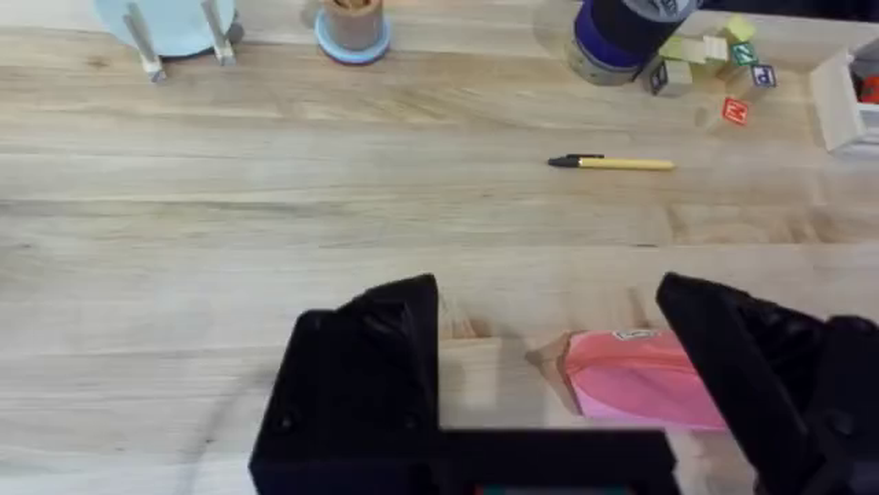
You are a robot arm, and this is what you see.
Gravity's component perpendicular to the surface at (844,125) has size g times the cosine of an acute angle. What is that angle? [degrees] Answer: 87 deg
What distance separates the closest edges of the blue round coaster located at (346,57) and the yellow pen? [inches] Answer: 8in
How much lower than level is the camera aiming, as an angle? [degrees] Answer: 71 deg
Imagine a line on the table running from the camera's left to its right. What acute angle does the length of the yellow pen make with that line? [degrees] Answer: 4 deg
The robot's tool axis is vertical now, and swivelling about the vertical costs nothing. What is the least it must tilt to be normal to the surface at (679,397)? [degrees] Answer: 63 deg
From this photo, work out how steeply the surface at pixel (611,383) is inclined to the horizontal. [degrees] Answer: 67 deg
